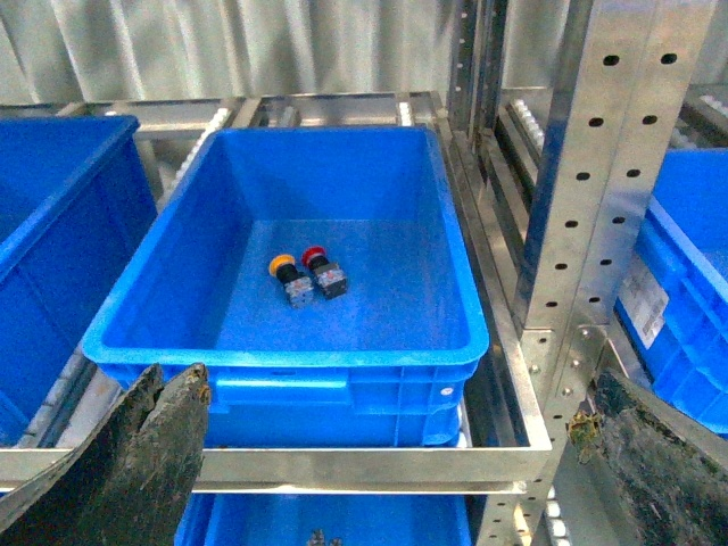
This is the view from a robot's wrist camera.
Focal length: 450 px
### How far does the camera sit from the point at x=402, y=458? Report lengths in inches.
17.0 in

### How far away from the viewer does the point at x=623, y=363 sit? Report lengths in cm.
51.4 cm

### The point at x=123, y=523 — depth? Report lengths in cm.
7.1 cm

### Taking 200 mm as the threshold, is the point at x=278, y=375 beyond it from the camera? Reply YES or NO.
YES

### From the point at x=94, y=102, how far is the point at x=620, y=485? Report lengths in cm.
142.1 cm

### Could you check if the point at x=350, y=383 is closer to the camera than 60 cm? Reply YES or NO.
YES

